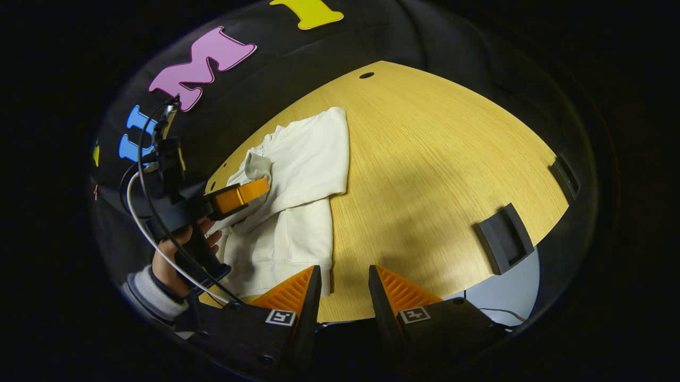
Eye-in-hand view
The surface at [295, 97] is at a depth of 57.1 cm.
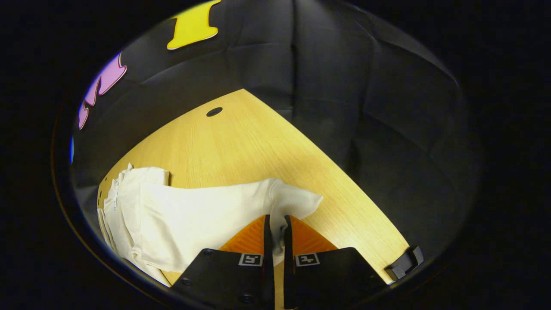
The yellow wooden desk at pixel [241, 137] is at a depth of 26.0 cm.
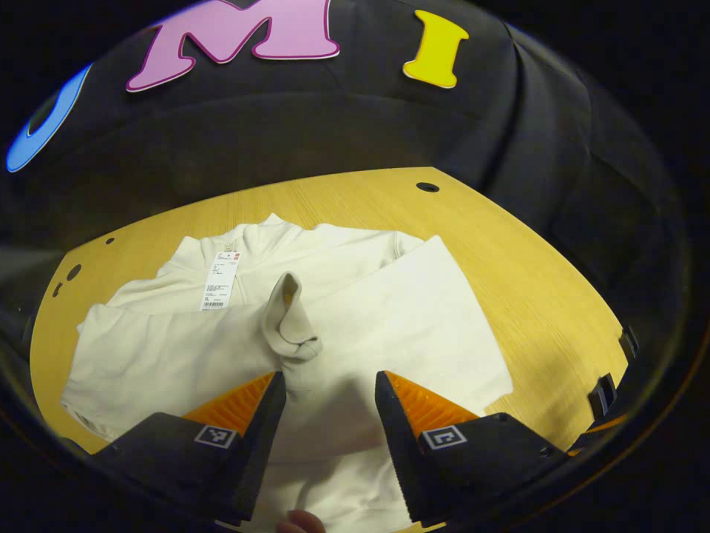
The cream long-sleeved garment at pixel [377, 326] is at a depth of 23.1 cm.
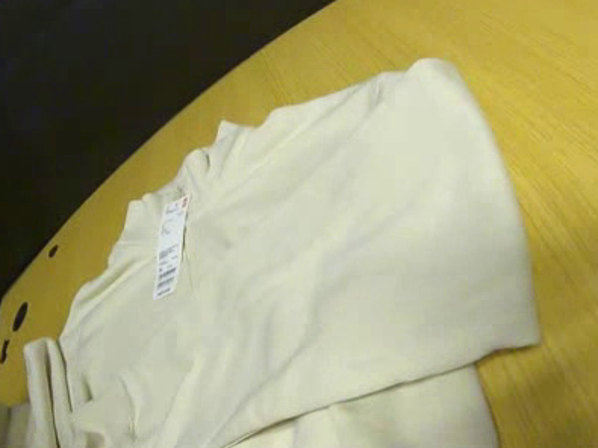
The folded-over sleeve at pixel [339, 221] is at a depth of 31.6 cm.
